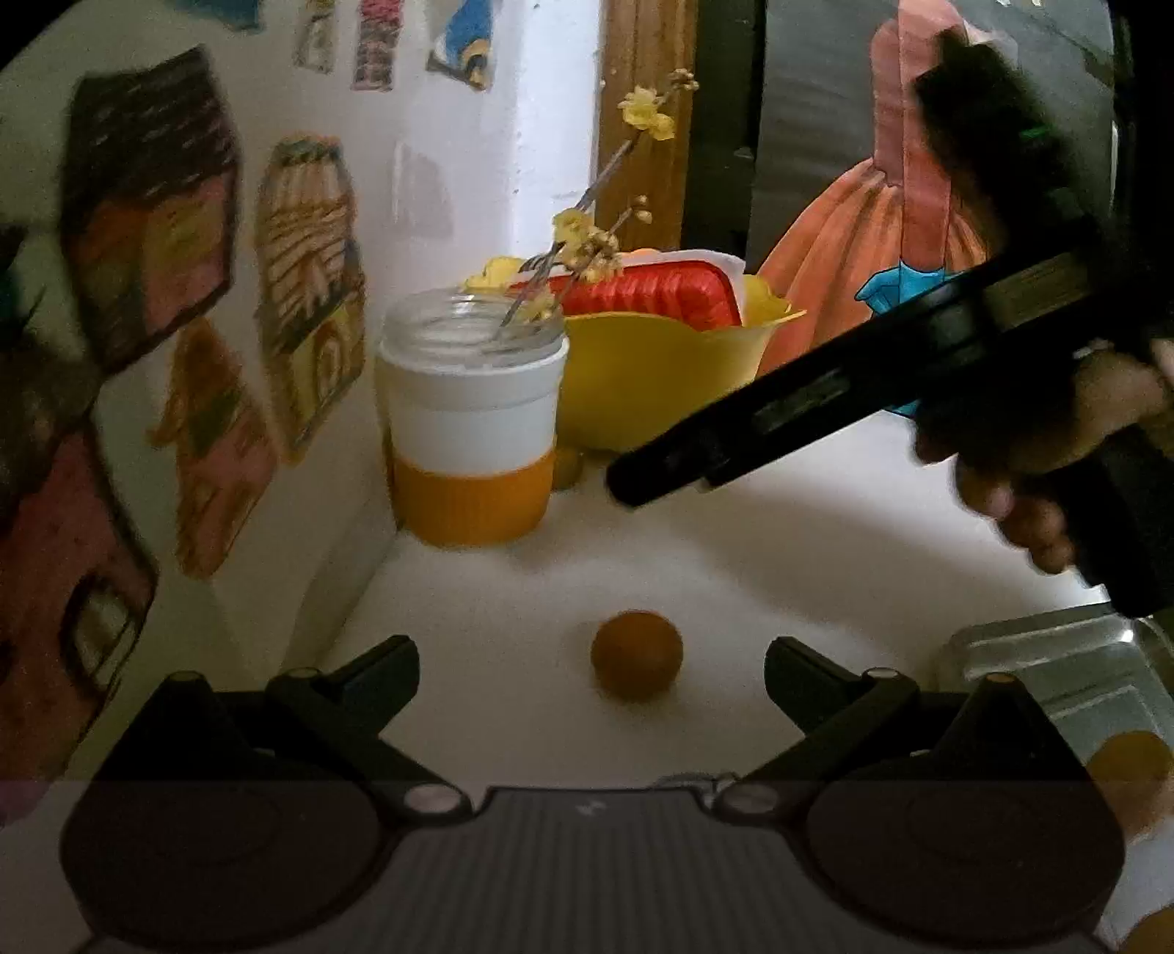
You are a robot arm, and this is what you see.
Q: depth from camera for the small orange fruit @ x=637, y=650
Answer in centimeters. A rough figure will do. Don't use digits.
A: eighteen centimetres
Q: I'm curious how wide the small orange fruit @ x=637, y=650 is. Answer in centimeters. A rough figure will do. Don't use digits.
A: three centimetres
